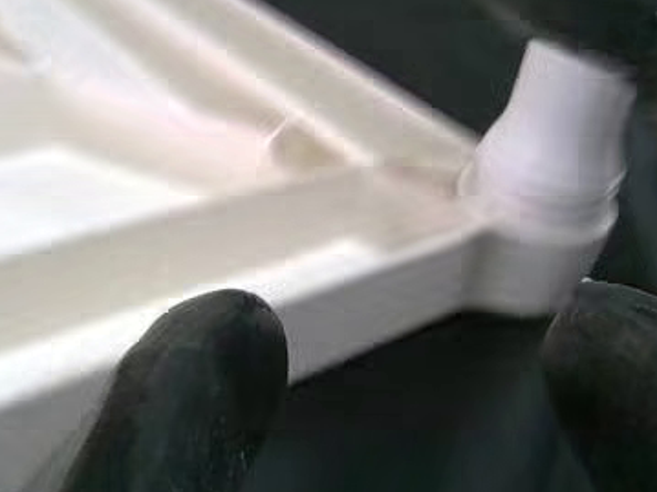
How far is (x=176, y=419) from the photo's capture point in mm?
68

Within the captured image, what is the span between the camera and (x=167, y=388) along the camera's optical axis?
71mm

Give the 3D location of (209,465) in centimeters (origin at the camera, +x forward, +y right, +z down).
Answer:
(7.1, -1.1, 2.1)

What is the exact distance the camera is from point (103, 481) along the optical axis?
6.0cm

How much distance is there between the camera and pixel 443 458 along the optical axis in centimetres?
21.4

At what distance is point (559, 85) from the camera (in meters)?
0.228

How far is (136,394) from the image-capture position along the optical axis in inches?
2.76

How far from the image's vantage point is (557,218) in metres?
0.247

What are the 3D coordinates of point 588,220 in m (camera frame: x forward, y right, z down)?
(0.250, 0.088, -0.009)

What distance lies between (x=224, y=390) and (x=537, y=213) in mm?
186

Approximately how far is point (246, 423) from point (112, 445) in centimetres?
2.7

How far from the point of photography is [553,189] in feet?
0.794

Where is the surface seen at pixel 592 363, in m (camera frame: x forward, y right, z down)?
(0.088, 0.032, 0.014)

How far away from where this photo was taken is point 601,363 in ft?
0.280
